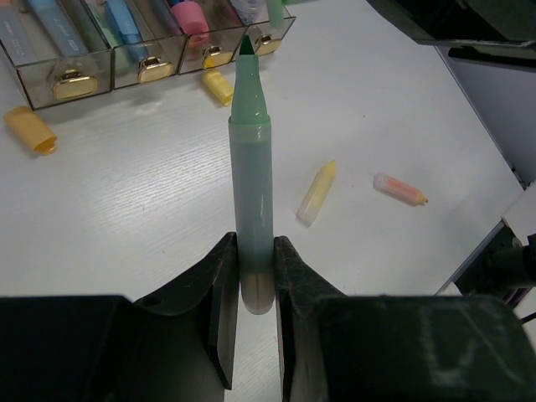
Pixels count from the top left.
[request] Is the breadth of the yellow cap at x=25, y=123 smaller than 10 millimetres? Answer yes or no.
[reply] no
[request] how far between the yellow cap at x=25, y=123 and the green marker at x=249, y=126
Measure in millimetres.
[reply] 288 millimetres
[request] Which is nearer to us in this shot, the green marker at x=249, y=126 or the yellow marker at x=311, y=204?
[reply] the green marker
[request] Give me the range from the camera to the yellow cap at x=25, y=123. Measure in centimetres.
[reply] 28.9 centimetres
